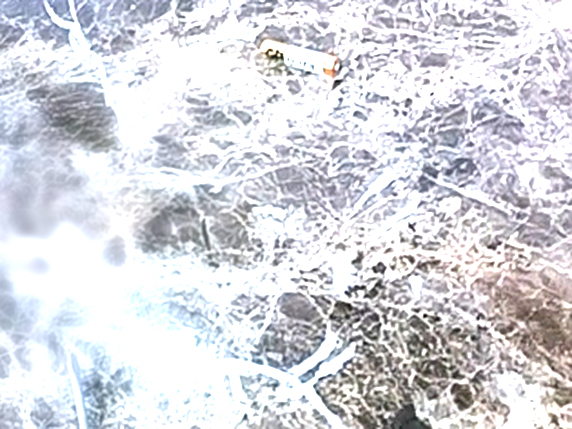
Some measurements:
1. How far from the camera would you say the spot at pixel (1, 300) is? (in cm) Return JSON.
{"result_cm": 30.7}
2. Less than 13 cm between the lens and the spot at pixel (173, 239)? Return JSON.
{"result": false}
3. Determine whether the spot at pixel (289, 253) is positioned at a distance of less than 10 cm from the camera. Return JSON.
{"result": false}
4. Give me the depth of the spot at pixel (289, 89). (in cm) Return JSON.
{"result_cm": 30.5}
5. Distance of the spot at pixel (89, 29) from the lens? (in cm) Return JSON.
{"result_cm": 37.2}
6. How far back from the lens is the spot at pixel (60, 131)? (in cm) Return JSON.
{"result_cm": 34.3}
